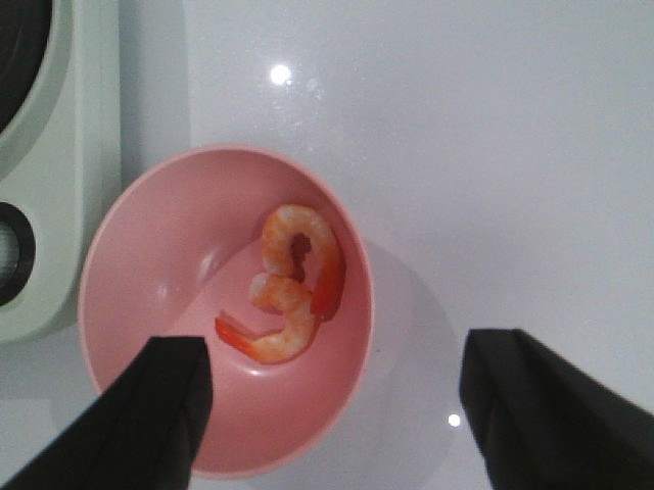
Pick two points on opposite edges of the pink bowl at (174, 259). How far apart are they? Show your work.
Physical span: about 13.0 cm
Edge pixels: (113, 205), (347, 401)
Apparent span = sqrt((347 - 113)^2 + (401 - 205)^2) = 305 px
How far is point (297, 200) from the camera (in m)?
0.236
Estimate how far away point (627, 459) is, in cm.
6.6
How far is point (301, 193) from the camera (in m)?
0.225
